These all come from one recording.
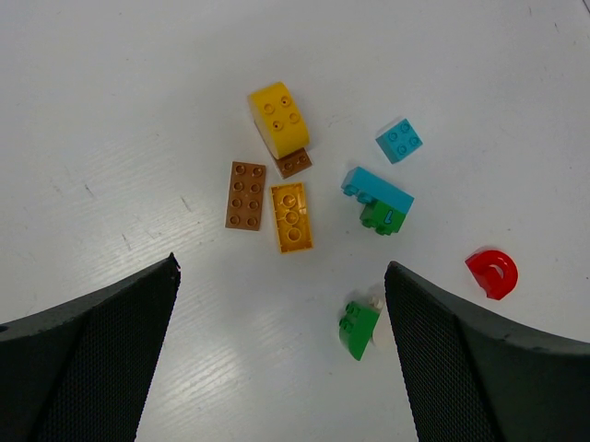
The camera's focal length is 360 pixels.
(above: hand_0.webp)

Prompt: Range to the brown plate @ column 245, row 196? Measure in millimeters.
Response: 343 millimeters

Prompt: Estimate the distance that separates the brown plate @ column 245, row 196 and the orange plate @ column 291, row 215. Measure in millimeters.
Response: 47 millimeters

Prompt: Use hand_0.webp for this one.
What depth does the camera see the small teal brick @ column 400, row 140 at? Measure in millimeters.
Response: 357 millimeters

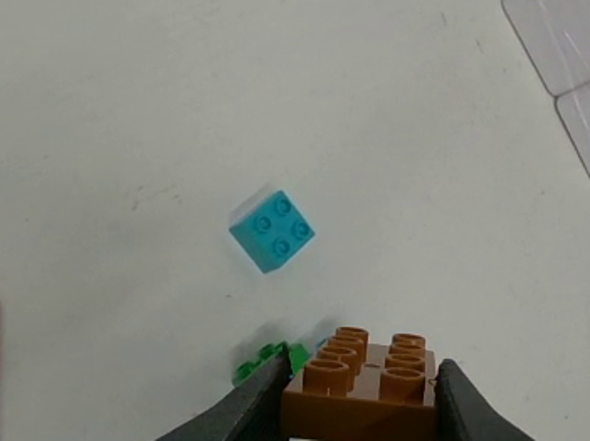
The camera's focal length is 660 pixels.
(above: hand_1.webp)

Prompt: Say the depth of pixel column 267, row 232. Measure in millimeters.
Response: 352 millimeters

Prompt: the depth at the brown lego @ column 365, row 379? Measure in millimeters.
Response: 140 millimeters

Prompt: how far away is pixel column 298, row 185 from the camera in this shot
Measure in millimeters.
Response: 393 millimeters

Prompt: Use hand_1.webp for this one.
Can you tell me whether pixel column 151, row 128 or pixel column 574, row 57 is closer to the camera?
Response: pixel column 151, row 128

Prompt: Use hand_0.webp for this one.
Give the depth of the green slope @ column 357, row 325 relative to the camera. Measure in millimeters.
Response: 334 millimeters

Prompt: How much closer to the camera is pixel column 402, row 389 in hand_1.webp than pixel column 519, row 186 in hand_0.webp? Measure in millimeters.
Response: 268 millimeters

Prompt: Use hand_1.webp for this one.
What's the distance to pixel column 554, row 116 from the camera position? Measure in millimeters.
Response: 527 millimeters

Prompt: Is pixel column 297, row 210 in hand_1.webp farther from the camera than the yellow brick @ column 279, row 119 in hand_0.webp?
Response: yep

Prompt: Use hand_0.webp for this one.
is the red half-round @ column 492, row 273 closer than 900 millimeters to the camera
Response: yep

